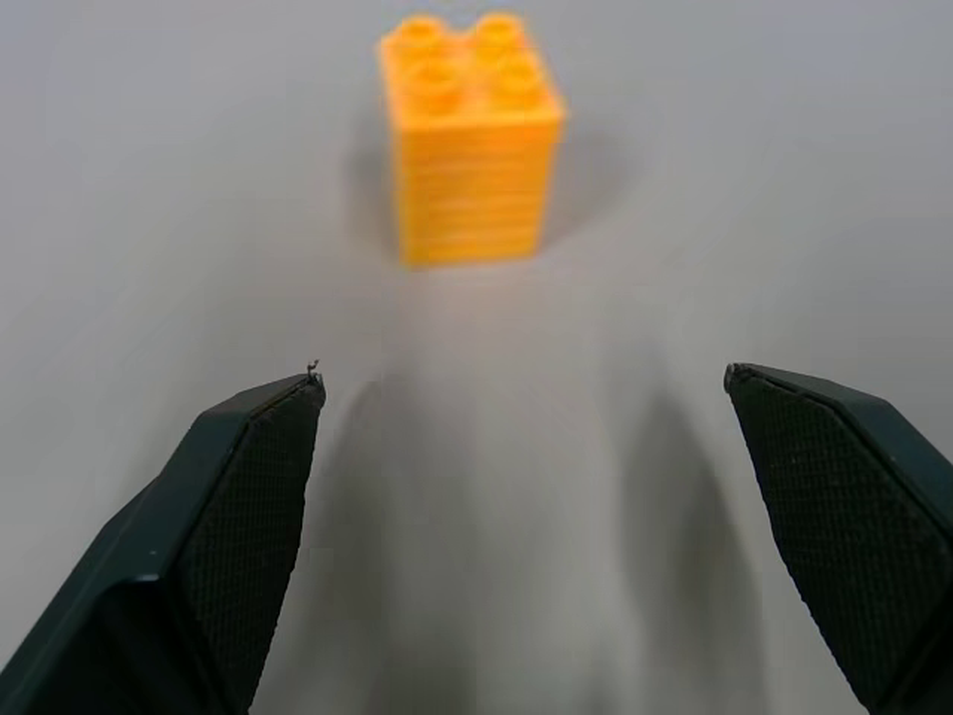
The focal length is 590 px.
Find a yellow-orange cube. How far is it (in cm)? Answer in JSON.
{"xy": [474, 107], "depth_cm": 11.6}
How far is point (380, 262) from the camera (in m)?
0.143
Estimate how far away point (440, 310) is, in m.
0.137
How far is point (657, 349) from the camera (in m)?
0.136
